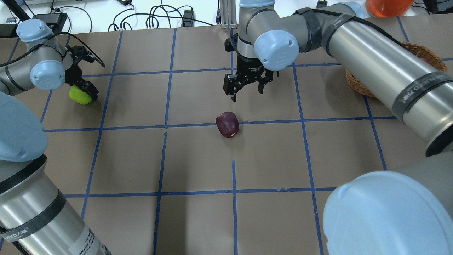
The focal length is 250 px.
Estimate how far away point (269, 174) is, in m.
0.802
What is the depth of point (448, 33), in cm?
99.3
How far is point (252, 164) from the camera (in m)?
0.822
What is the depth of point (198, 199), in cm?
77.9
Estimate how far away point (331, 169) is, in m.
0.798
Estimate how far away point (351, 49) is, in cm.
41.1
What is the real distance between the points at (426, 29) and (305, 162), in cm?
78.6
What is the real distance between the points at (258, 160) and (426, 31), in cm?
88.2
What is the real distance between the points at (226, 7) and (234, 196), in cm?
71.6
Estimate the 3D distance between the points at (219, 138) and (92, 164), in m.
0.445
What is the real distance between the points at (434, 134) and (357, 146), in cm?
57.8
